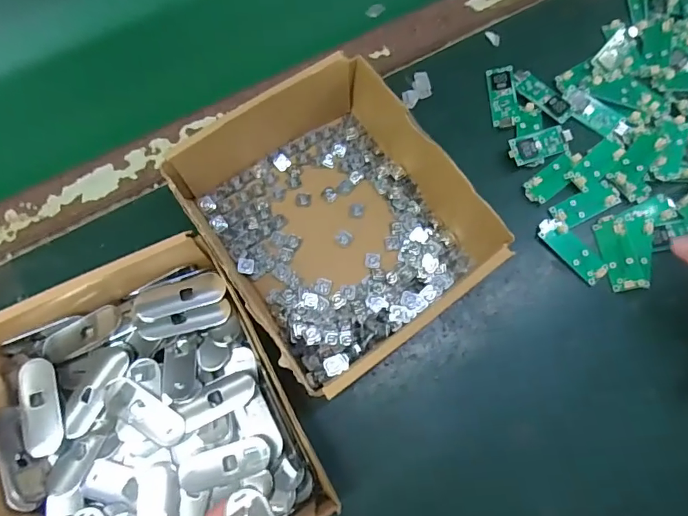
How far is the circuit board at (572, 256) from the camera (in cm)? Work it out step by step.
Edges: (541, 221), (602, 277)
Physical span ≈ 5.6 cm
Span in pixels = √((602 − 541)² + (277 − 221)²) = 83 px
Focal length ≈ 470 px
Distance = focal length × physical span / span in pixels = 470 × 5.6 / 83 = 31.7 cm
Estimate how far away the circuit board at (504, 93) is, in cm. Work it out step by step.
Edges: (499, 67), (508, 128)
Physical span ≈ 4.6 cm
Span in pixels = √((508 − 499)² + (128 − 67)²) = 62 px
Distance = focal length × physical span / span in pixels = 470 × 4.6 / 62 = 34.9 cm
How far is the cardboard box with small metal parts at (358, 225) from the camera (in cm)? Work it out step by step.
Edges: (244, 103), (420, 330)
Physical span ≈ 17.9 cm
Span in pixels = √((420 − 244)² + (330 − 103)²) = 287 px
Distance = focal length × physical span / span in pixels = 470 × 17.9 / 287 = 29.3 cm
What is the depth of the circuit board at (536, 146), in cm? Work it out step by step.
Edges: (508, 156), (572, 137)
Physical span ≈ 4.7 cm
Span in pixels = √((572 − 508)² + (156 − 137)²) = 67 px
Distance = focal length × physical span / span in pixels = 470 × 4.7 / 67 = 33.0 cm
